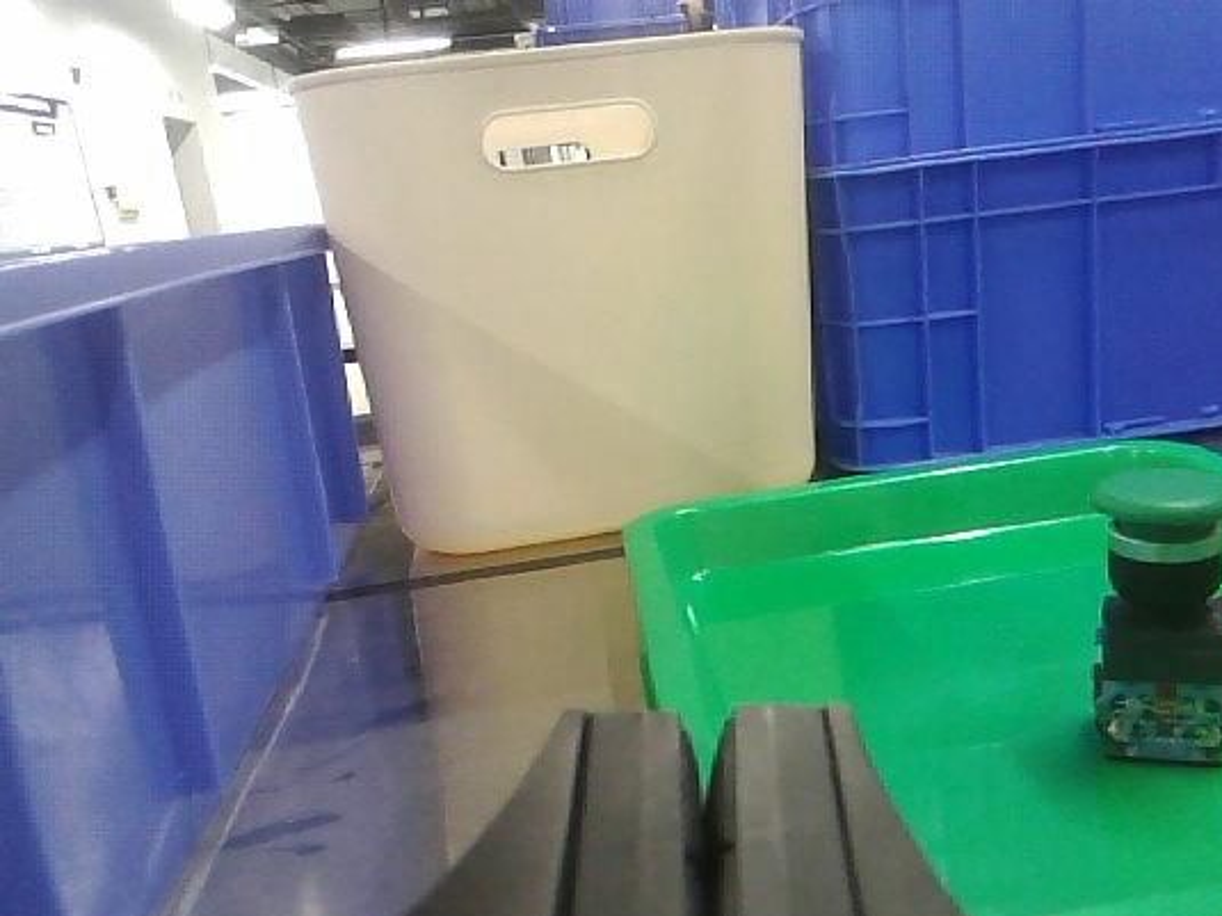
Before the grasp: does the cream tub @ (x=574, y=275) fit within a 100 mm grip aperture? no
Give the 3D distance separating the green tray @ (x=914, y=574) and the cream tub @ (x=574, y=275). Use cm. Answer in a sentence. Measured point to point, the green tray @ (x=914, y=574) and the cream tub @ (x=574, y=275) are 20.8 cm apart.
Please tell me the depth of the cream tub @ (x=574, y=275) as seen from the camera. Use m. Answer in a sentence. Looking through the camera, the cream tub @ (x=574, y=275) is about 0.524 m away.
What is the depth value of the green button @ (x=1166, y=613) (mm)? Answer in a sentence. The z-distance from the camera to the green button @ (x=1166, y=613) is 300 mm.
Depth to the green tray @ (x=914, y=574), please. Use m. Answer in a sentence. Looking through the camera, the green tray @ (x=914, y=574) is about 0.472 m away.
